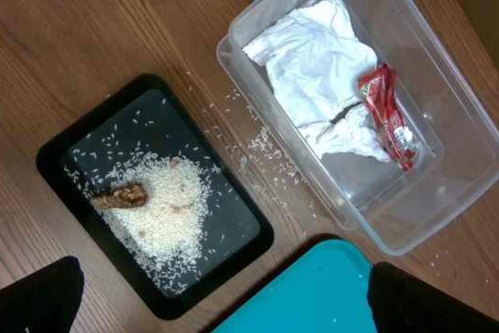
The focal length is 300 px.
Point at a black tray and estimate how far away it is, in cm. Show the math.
Pixel: (165, 129)
Edge pixels: (91, 112), (220, 284)
Apparent size = sqrt((220 - 91)^2 + (284 - 112)^2) = 215 px
Real size: about 28.8 cm
Depth = focal length * real size / apparent size = 300 * 28.8 / 215 = 40.2 cm
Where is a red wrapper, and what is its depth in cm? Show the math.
Pixel: (377, 83)
Edge pixels: (375, 71), (396, 162)
Apparent size = sqrt((396 - 375)^2 + (162 - 71)^2) = 93 px
Real size: about 12.1 cm
Depth = focal length * real size / apparent size = 300 * 12.1 / 93 = 39.0 cm
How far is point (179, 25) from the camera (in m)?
0.398
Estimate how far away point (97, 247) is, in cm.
39.9
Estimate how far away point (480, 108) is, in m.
0.327
